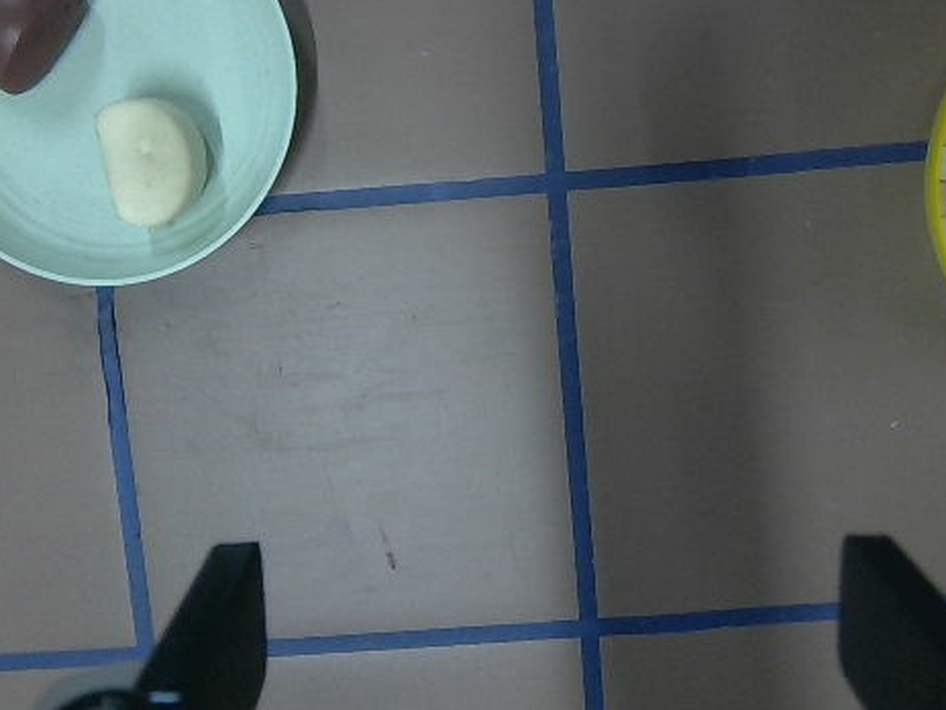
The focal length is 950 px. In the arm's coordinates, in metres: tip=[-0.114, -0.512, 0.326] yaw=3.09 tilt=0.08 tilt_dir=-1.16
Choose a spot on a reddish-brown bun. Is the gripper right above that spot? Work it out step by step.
Reddish-brown bun: at (19, 23)
Where the gripper would land: (526, 310)
Error right in the picture ≈ -0.238 m
Error up in the picture ≈ 0.145 m
Picture right, in the arm's axes = (cos(yaw), sin(yaw)) = (cos(3.09), sin(3.09)) = (-0.999, 0.052)
Picture up, in the arm's axes = (-sin(yaw), cos(yaw)) = (-0.052, -0.999)
Move = error right × picture right + error up × picture up = -0.238 × (-0.999, 0.052) + 0.145 × (-0.052, -0.999) = (0.230, -0.157) m
New position = tip + move = (-0.114, -0.512) + (0.230, -0.157) = (0.116, -0.669) m
Distance to move = √(0.230² + (-0.157)²) = 0.278 m
Lined up (within 0.02 m)? 0.278 ≥ 0.02, so no
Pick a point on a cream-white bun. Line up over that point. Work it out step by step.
Cream-white bun: at (153, 160)
Where the gripper would land: (526, 310)
Error right in the picture ≈ -0.176 m
Error up in the picture ≈ 0.080 m
Picture right, in the arm's axes = (cos(yaw), sin(yaw)) = (cos(3.09), sin(3.09)) = (-0.999, 0.052)
Picture up, in the arm's axes = (-sin(yaw), cos(yaw)) = (-0.052, -0.999)
Move = error right × picture right + error up × picture up = -0.176 × (-0.999, 0.052) + 0.080 × (-0.052, -0.999) = (0.172, -0.089) m
New position = tip + move = (-0.114, -0.512) + (0.172, -0.089) = (0.058, -0.601) m
Distance to move = √(0.172² + (-0.089)²) = 0.194 m
Lined up to begin with (within 0.02 m)? 0.194 ≥ 0.02, so no
